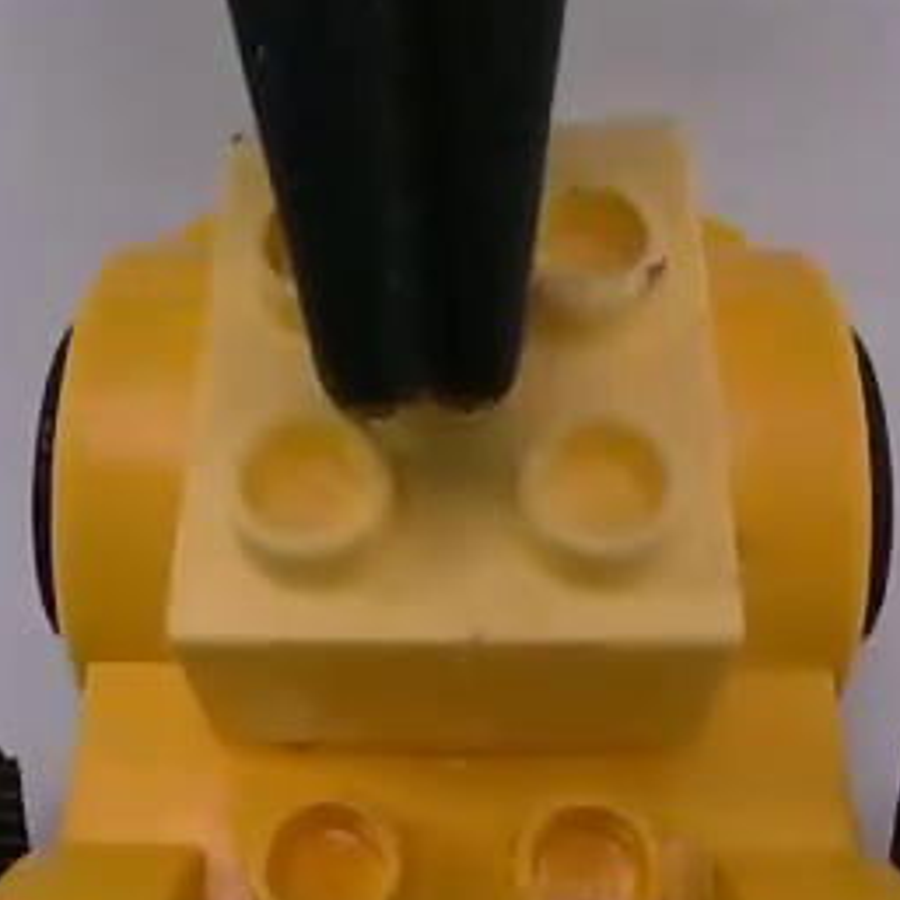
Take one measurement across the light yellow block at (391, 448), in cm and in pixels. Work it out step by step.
Physical size ≈ 3.1 cm
Endpoints: (191, 460), (722, 430)
Size in pixels = sqrt((722 - 191)^2 + (460 - 430)^2) = 532 px
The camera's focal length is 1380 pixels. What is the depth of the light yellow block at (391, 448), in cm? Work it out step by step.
Distance = focal length * physical size / size in pixels = 1380 * 3.1 / 532 = 8.0 cm
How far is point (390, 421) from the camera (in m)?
0.08
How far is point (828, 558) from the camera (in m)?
0.09
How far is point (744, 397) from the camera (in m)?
0.09
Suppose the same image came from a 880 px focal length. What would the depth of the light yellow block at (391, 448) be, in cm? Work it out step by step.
Distance = focal length * physical size / size in pixels = 880 * 3.1 / 532 = 5.1 cm
